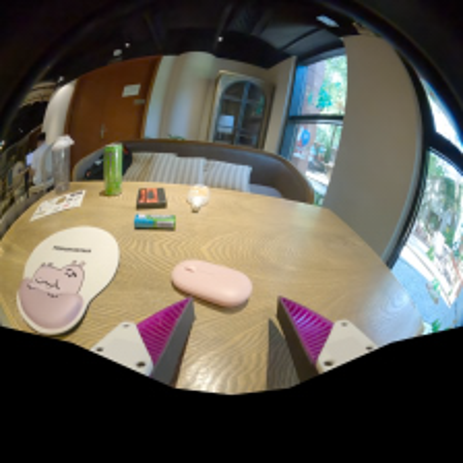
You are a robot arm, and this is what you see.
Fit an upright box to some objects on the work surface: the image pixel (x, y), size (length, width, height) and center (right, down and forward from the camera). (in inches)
1. pink computer mouse: [222, 286]; [3.9, 2.1, 0.8]; [-1.0, 2.7, 9.0] in

